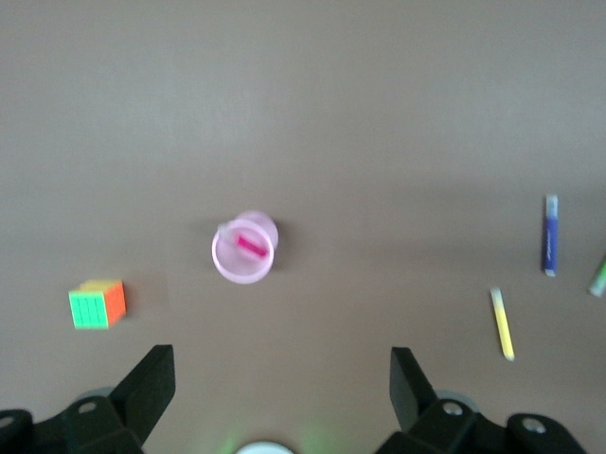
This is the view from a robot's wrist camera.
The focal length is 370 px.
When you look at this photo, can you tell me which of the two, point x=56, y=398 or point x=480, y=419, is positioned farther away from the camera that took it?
point x=56, y=398
